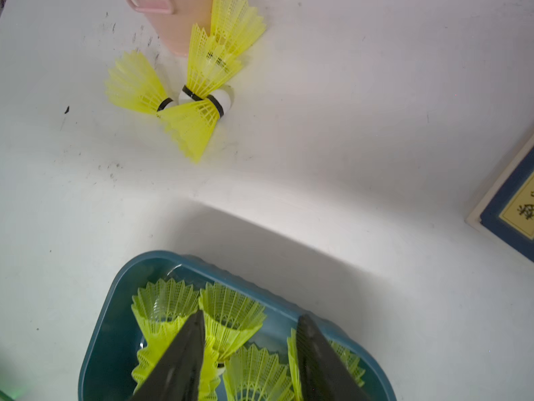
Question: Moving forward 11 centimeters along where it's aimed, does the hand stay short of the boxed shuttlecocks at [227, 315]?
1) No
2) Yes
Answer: 1

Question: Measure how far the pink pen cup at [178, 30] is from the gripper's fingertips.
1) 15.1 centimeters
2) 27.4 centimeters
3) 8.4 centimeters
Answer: 2

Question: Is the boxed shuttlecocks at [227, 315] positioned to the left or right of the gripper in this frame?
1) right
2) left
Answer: 2

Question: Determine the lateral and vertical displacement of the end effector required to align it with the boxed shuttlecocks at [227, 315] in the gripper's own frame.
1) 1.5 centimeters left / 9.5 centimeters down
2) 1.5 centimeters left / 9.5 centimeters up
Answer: 1

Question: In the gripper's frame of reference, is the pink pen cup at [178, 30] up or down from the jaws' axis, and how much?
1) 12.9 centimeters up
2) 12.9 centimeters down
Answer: 1

